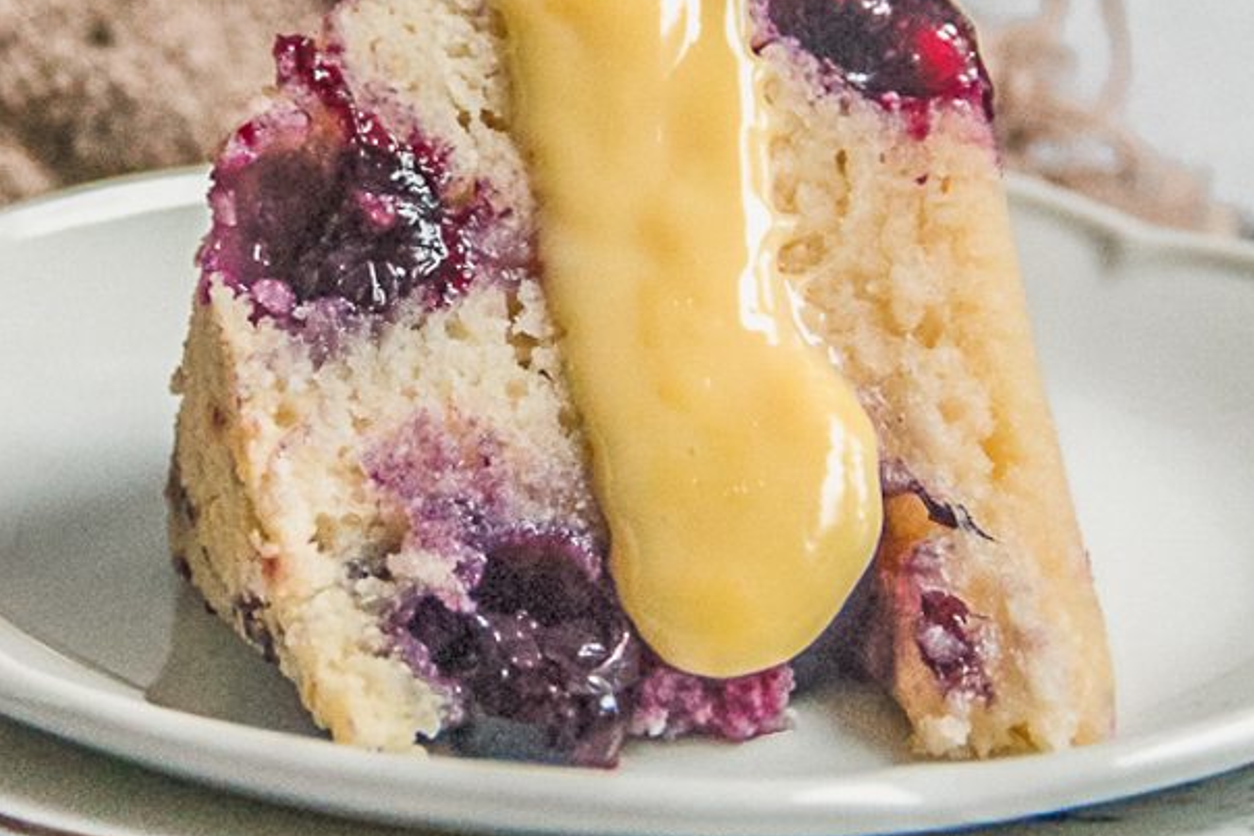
From the pale yellow glaze at (671, 264) to the dark purple berry at (329, 204) it is 2.9 cm.
The spot at (792, 391) and the spot at (904, 639) are 2.2 cm apart.
The dark purple berry at (329, 204) is at a depth of 34.5 cm.
The pale yellow glaze at (671, 264) appears at a camera distance of 33.9 cm.
